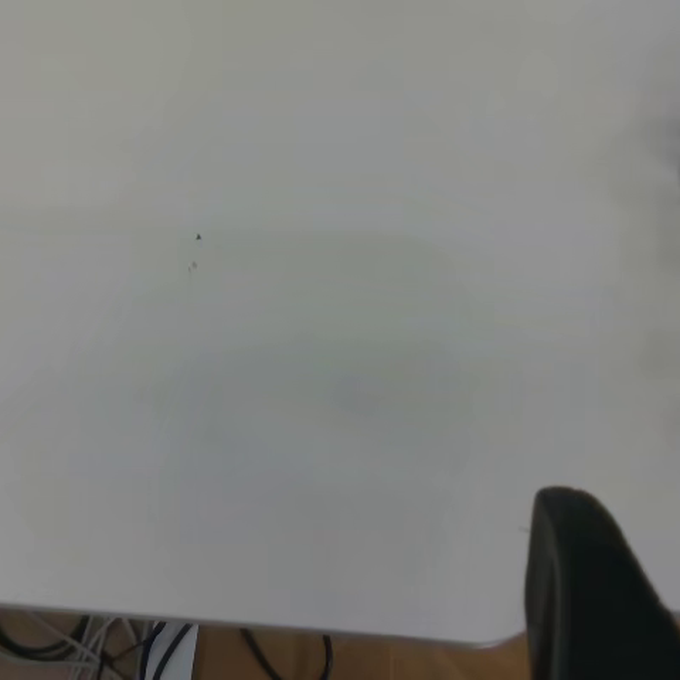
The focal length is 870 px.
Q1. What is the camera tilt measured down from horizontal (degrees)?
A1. 62

